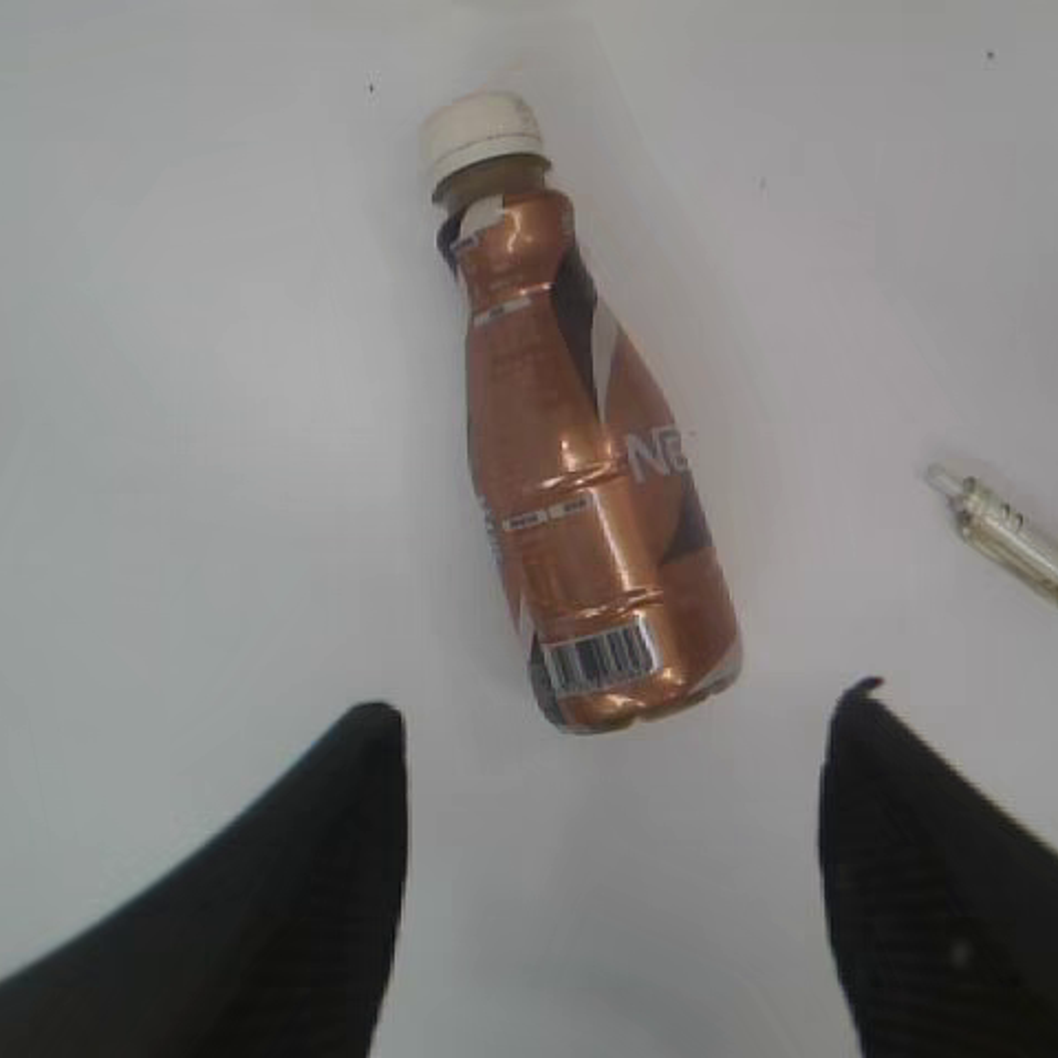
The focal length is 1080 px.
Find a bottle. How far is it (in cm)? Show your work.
Location: (596, 523)
Opposite edges: (463, 101), (654, 717)
Size in the image = √((654 − 463)² + (717 − 101)²) = 645 px
Physical size ≈ 16.3 cm
Depth = focal length × physical size ÷ size in the image = 1080 × 16.3 ÷ 645 = 27.3 cm
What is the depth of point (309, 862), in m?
0.085
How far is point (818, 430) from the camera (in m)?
0.326
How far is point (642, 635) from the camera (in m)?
0.263
